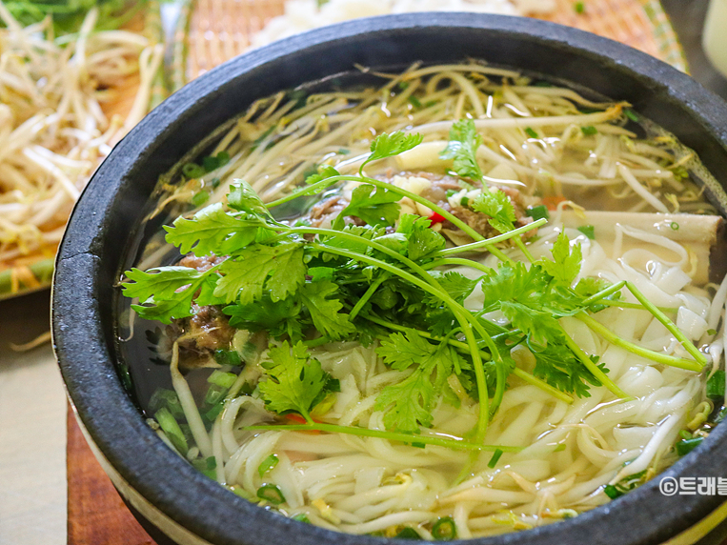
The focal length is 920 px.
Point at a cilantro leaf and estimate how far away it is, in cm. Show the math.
Position in the image: (214, 232)
Endpoints: (167, 234), (272, 231)
Size in the image = √((272 − 167)² + (234 − 231)²) = 105 px
Real size ≈ 2.9 cm
Distance from the camera = focal length × real size ÷ size in the image = 920 × 2.9 ÷ 105 = 25.4 cm
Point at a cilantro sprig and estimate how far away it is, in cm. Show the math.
Position in the image: (390, 298)
Endpoints: (132, 270), (704, 360)
Size in the image = √((704 − 132)² + (360 − 270)²) = 579 px
Real size ≈ 16.6 cm
Distance from the camera = focal length × real size ÷ size in the image = 920 × 16.6 ÷ 579 = 26.4 cm
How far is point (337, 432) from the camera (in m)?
0.263
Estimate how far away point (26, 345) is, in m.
0.381
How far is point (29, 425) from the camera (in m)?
0.361
